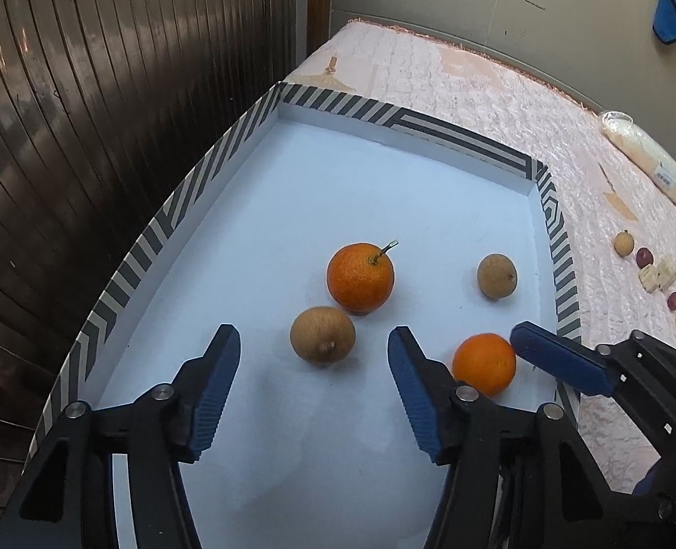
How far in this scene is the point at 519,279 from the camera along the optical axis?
0.589 feet

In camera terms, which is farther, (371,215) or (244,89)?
(244,89)

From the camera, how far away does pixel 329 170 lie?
0.207 metres

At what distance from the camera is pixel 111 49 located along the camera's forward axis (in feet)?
0.576

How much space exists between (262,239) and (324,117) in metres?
0.118

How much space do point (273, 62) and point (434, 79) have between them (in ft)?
1.148

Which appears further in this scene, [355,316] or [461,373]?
[355,316]

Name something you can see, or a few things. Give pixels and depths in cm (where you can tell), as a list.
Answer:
- wrapped pale package (646,156)
- dark slatted shutter (88,105): 18.4 cm
- brown fruit (323,336): 11.2 cm
- stemmed orange (361,277): 13.5 cm
- pink quilted cover (494,90): 34.3 cm
- blurred orange (483,365): 12.2 cm

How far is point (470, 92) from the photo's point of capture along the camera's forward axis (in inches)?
12.69

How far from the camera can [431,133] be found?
0.210 m

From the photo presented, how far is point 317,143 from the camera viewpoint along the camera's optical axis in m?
0.221

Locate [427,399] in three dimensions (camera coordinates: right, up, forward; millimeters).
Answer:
(24, -33, 77)

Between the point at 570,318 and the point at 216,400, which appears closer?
the point at 216,400

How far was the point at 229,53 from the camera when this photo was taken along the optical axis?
0.367 m

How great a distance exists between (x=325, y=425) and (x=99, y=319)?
11.1 centimetres

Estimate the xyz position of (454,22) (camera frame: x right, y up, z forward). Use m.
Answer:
(0.279, 0.558, 0.497)

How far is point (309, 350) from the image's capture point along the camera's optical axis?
0.374 ft

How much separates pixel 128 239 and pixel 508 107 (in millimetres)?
509
